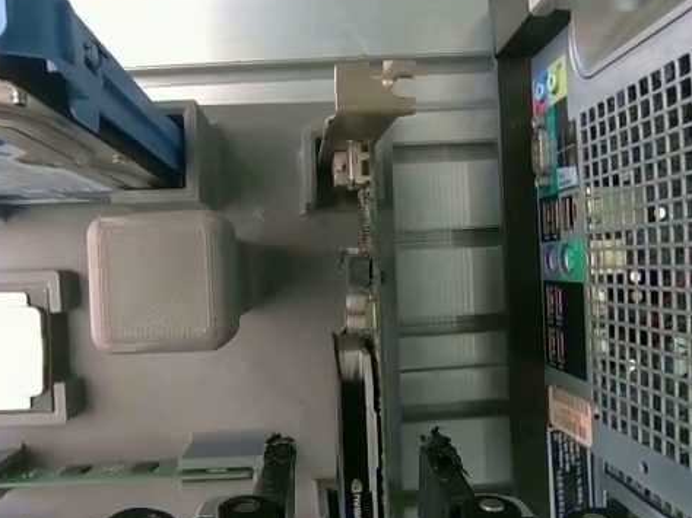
Prompt: So how far away from us is the point at <97, 454> in this picture (m)?
Response: Approx. 0.250 m.

Prompt: depth from camera for the silvery bracket located at <356, 134>
I need it in m.
Response: Approx. 0.167 m.

Prompt: Where along the depth axis is the gpu located at <361, 514>, counting from the camera (m)?
Response: Approx. 0.181 m.

Prompt: I'd like the distance from the camera to the point at <565, 124>. I need it in m.
Response: Approx. 0.221 m.

Prompt: For this image, determine the depth of the point at <485, 450>. I need it in m.
Response: Approx. 0.264 m.

Prompt: I need to know: is the point at <552, 251> nearer the camera than the point at <145, 110> is?
Response: No.

Prompt: The gpu located at <361, 514> to the silvery bracket located at <356, 134>, how far (m)?
Response: Approx. 0.119 m.

Prompt: Would the point at <262, 352> be more than 0.59 m from the camera in this shot?
Response: No.

